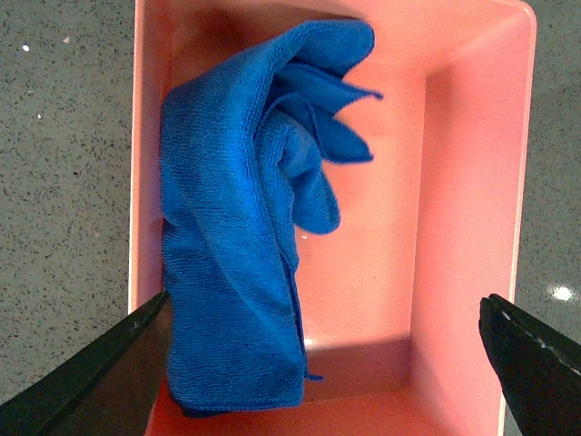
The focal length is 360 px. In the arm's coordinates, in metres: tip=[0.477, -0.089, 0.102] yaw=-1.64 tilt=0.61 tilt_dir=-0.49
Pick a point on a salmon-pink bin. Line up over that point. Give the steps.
Salmon-pink bin: pixel (463, 182)
Where the gripper would land: (243, 263)
Gap right in the picture ≈ 0.177 m
Gap up in the picture ≈ 0.061 m
Picture right, in the arm's axes = (cos(yaw), sin(yaw)) = (cos(-1.64), sin(-1.64)) = (-0.069, -0.998)
Picture up, in the arm's axes = (-sin(yaw), cos(yaw)) = (0.998, -0.069)
Move = gap right × picture right + gap up × picture up = 0.177 × (-0.069, -0.998) + 0.061 × (0.998, -0.069) = (0.049, -0.181) m
Goal = tip + move = (0.477, -0.089) + (0.049, -0.181) = (0.526, -0.270) m
Length of the move = √(0.049² + (-0.181)²) = 0.188 m
Lined up to begin with (within 0.02 m)? 0.188 ≥ 0.02, so no
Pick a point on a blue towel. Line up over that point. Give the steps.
Blue towel: pixel (228, 228)
Where the gripper would land: (243, 263)
Gap right in the picture ≈ -0.010 m
Gap up in the picture ≈ 0.021 m
Picture right, in the arm's axes = (cos(yaw), sin(yaw)) = (cos(-1.64), sin(-1.64)) = (-0.069, -0.998)
Picture up, in the arm's axes = (-sin(yaw), cos(yaw)) = (0.998, -0.069)
Move = gap right × picture right + gap up × picture up = -0.010 × (-0.069, -0.998) + 0.021 × (0.998, -0.069) = (0.022, 0.009) m
Goal = tip + move = (0.477, -0.089) + (0.022, 0.009) = (0.499, -0.080) m
Length of the move = √(0.022² + 0.009²) = 0.024 m
Lined up to begin with (within 0.02 m)? 0.024 ≥ 0.02, so no
